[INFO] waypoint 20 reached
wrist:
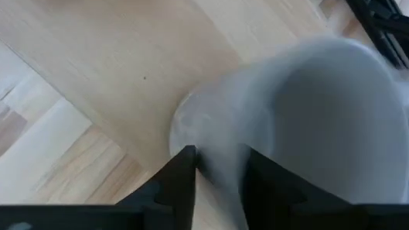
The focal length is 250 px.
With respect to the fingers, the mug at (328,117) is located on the right.
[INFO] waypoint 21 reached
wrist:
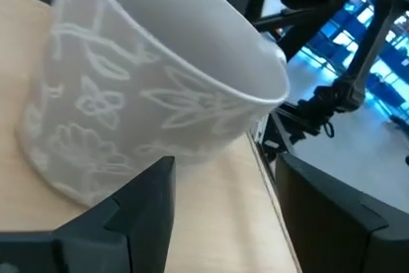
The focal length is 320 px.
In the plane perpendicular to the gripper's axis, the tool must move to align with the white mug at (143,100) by 2.6 centimetres to the left and 2.4 centimetres up.
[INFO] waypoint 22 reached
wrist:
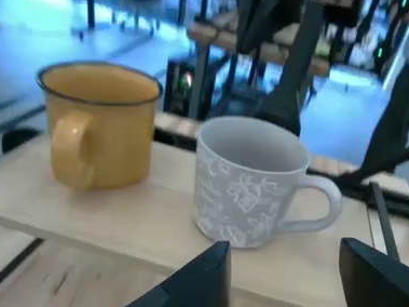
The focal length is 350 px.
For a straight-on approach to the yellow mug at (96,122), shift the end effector 14.4 centimetres to the left and 1.1 centimetres up.
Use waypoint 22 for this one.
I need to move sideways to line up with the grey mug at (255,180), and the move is 0.8 centimetres to the left.
